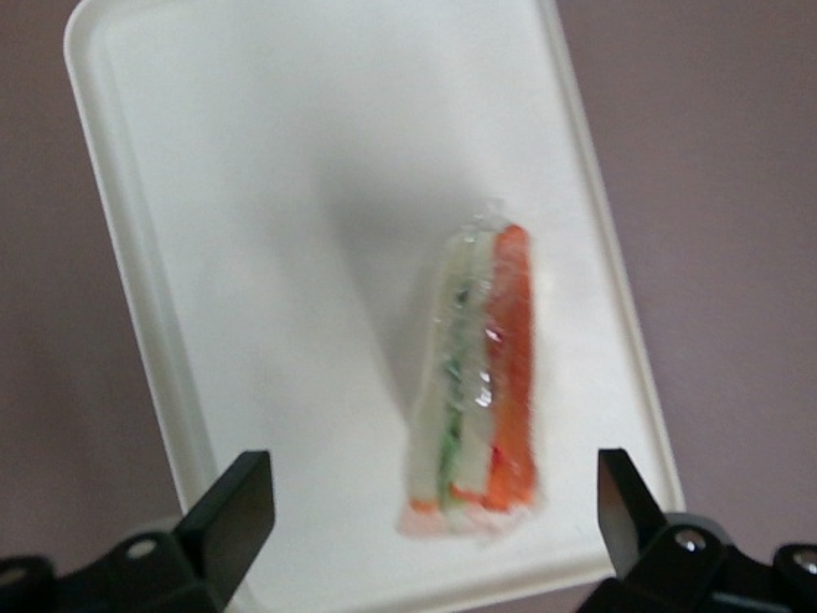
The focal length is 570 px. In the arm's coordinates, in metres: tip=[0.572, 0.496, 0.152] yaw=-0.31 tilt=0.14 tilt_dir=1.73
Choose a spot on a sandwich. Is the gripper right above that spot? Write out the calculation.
Sandwich: at (473, 379)
Spot straight below the gripper: (466, 387)
Gap right in the picture ≈ 0.002 m
Gap up in the picture ≈ 0.003 m
Picture right, in the arm's axes = (cos(yaw), sin(yaw)) = (cos(-0.31), sin(-0.31)) = (0.952, -0.305)
Picture up, in the arm's axes = (-sin(yaw), cos(yaw)) = (0.305, 0.952)
Move = gap right × picture right + gap up × picture up = 0.002 × (0.952, -0.305) + 0.003 × (0.305, 0.952) = (0.003, 0.002) m
Target = tip + move = (0.572, 0.496) + (0.003, 0.002) = (0.575, 0.498) m
Distance to move = √(0.003² + 0.002²) = 0.004 m
Lined up (within 0.02 m)? 0.004 < 0.02, so yes
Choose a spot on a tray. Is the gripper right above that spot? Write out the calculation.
Tray: at (266, 129)
Spot straight below the gripper: (466, 387)
Gap right in the picture ≈ -0.116 m
Gap up in the picture ≈ 0.129 m
Picture right, in the arm's axes = (cos(yaw), sin(yaw)) = (cos(-0.31), sin(-0.31)) = (0.952, -0.305)
Picture up, in the arm's axes = (-sin(yaw), cos(yaw)) = (0.305, 0.952)
Move = gap right × picture right + gap up × picture up = -0.116 × (0.952, -0.305) + 0.129 × (0.305, 0.952) = (-0.071, 0.158) m
Target = tip + move = (0.572, 0.496) + (-0.071, 0.158) = (0.501, 0.654) m
Distance to move = √((-0.071)² + 0.158²) = 0.173 m
Lined up (within 0.02 m)? 0.173 ≥ 0.02, so no
